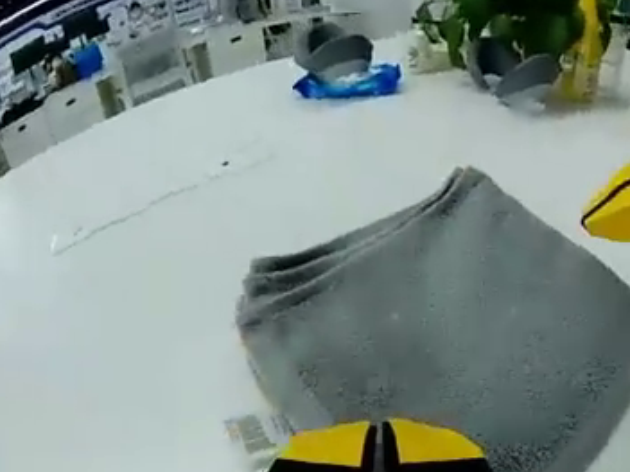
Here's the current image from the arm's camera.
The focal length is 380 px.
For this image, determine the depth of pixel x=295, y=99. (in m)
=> ~0.627 metres
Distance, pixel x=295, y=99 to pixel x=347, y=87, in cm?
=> ~9.9 centimetres
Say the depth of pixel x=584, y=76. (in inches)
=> ~17.8 inches
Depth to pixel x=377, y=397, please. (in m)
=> ~0.146 metres
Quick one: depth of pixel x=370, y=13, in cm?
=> ~277.3 centimetres
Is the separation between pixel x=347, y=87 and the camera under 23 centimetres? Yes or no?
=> no
